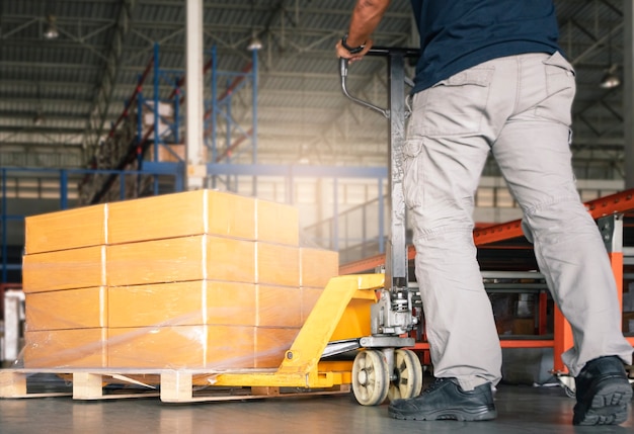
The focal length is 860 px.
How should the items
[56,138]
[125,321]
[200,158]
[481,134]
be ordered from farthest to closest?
[56,138], [200,158], [125,321], [481,134]

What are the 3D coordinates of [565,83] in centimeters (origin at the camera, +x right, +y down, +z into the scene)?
(82, -44, 285)

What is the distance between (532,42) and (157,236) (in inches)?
75.8

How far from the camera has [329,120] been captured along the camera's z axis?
97.0 feet

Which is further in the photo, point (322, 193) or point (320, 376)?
point (322, 193)

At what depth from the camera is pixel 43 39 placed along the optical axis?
21.1 meters

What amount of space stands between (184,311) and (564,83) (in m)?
1.89

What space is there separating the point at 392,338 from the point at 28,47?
20806 mm

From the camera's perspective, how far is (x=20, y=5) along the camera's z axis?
65.3ft

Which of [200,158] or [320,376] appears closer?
[320,376]

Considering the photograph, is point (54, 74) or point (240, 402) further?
point (54, 74)

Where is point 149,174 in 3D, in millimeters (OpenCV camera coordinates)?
(-2746, -697, 14094)

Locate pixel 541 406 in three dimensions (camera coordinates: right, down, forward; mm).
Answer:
(919, 776, 3525)

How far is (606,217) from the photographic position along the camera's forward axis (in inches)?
156

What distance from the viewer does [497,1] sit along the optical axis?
2.78 m

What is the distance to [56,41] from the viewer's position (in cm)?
2141

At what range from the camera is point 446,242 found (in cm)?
279

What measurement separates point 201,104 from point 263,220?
7.90m

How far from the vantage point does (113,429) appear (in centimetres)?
268

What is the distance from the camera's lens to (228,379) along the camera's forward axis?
373 cm

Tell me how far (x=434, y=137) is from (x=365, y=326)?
156cm

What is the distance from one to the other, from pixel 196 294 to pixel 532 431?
67.4 inches

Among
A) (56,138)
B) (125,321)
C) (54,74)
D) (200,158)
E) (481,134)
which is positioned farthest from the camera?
(56,138)
